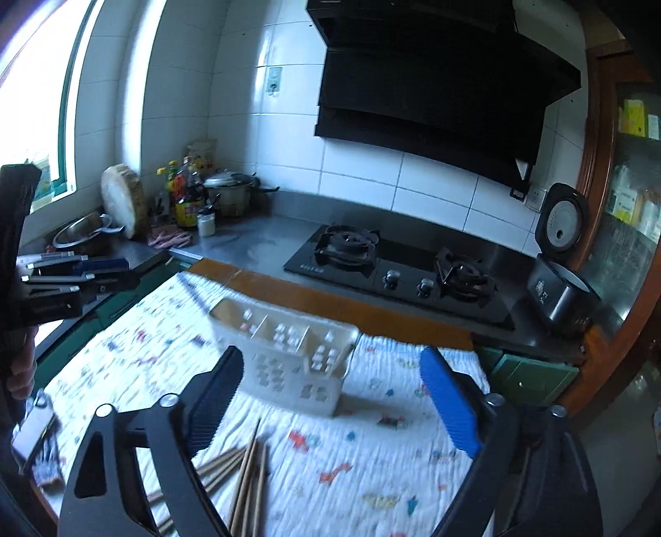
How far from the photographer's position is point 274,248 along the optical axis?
33.21 inches

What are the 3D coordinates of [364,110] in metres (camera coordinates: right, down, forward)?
(0.129, -0.625, 0.773)

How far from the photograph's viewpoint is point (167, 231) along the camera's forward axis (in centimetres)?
78.4

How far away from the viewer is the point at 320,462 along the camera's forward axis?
0.281 metres

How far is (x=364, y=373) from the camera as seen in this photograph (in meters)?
0.434

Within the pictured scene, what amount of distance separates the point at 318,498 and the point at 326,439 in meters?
0.095

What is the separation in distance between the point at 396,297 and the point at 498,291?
0.462 metres

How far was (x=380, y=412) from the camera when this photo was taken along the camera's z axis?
36.5 centimetres

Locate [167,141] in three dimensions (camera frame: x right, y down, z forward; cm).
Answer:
(-71.5, -61.4, 82.9)

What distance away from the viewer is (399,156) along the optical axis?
0.909 meters

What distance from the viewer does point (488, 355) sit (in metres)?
0.610

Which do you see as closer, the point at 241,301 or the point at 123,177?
the point at 241,301

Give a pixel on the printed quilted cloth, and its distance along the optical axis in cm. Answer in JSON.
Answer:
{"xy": [371, 454], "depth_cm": 30.0}

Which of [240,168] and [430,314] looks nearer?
[430,314]

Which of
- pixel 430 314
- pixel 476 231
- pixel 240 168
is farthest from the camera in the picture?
pixel 240 168

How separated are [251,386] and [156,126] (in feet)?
3.542

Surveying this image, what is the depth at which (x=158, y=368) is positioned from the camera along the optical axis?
360mm

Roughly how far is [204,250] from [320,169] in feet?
1.947
